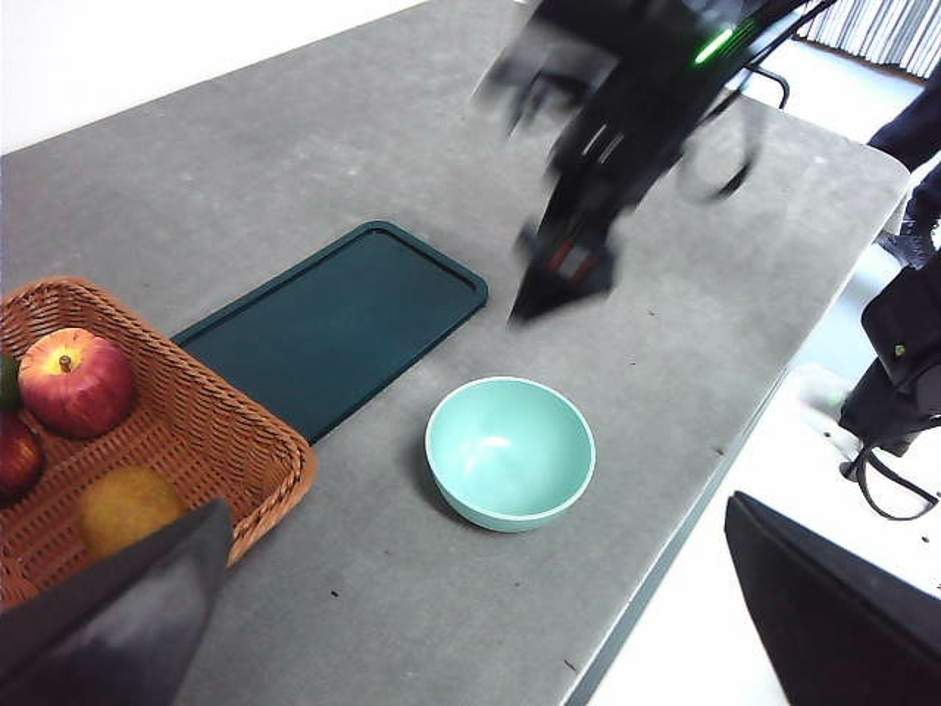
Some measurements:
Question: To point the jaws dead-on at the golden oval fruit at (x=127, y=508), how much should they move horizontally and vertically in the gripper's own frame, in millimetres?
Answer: Go 217 millimetres to the left and 160 millimetres down.

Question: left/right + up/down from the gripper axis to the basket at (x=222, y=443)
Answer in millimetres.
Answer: The alignment correction needed for the basket at (x=222, y=443) in the end effector's frame is 185 millimetres to the left and 156 millimetres down.

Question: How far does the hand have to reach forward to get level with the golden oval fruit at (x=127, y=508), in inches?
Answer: Close to 9.6 inches.

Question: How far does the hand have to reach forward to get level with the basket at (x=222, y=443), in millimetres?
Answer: 319 millimetres.

